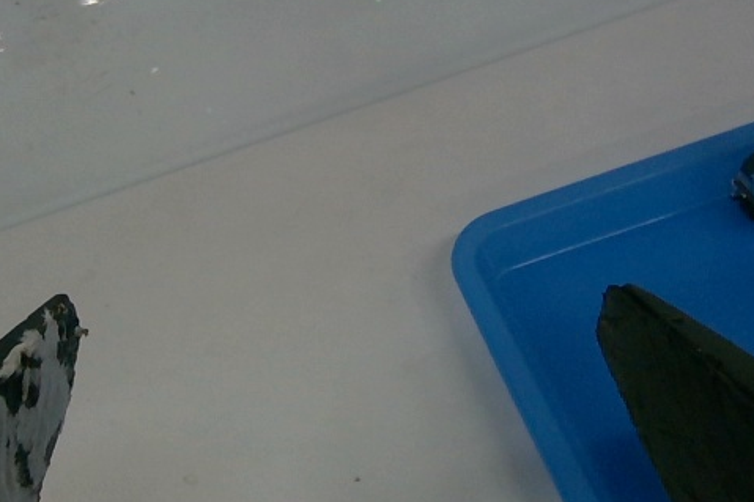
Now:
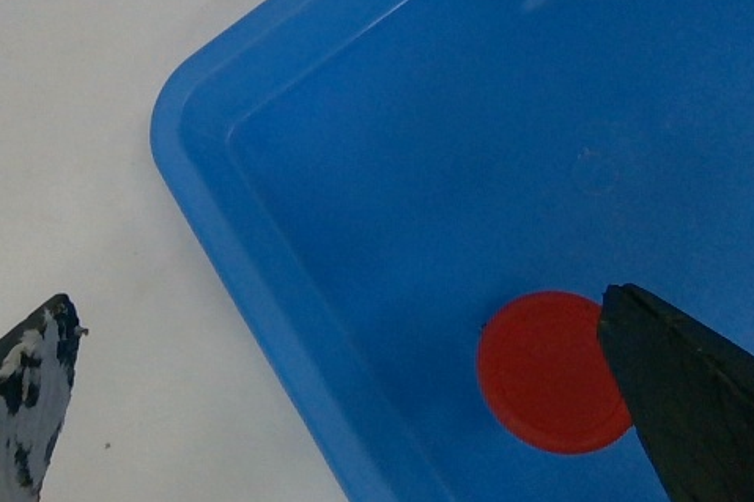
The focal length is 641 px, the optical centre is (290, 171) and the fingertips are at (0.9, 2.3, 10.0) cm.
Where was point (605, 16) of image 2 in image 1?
out of view
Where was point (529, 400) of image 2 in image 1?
out of view
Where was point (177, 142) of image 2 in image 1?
[473, 263]
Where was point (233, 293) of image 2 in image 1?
[505, 376]
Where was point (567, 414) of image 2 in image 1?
out of view
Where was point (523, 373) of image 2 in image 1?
out of view
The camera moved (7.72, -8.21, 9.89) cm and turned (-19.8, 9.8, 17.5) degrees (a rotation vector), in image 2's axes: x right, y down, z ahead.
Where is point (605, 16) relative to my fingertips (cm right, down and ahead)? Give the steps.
Same point in image 1: out of view, so can't triangulate
Depth by eye: about 25.5 cm
Right of the camera = (x - centre x) * depth / focal length = (605 - 290) * 25.5 / 641 = 12.5 cm
Down from the camera = (y - centre y) * depth / focal length = (16 - 171) * 25.5 / 641 = -6.2 cm
Offset = (right, down, depth) - fingertips = (12.5, -6.2, 25.5) - (0.9, 2.3, 10.0) = (11.6, -8.5, 15.5) cm
Would closing now pinch that exact spot? no
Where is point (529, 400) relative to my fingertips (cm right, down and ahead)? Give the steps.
Same point in image 1: out of view, so can't triangulate
Depth by eye: about 15.6 cm
Right of the camera = (x - centre x) * depth / focal length = (529 - 290) * 15.6 / 641 = 5.8 cm
Down from the camera = (y - centre y) * depth / focal length = (400 - 171) * 15.6 / 641 = 5.6 cm
Offset = (right, down, depth) - fingertips = (5.8, 5.6, 15.6) - (0.9, 2.3, 10.0) = (4.9, 3.3, 5.6) cm
Would closing now pinch that exact spot? no
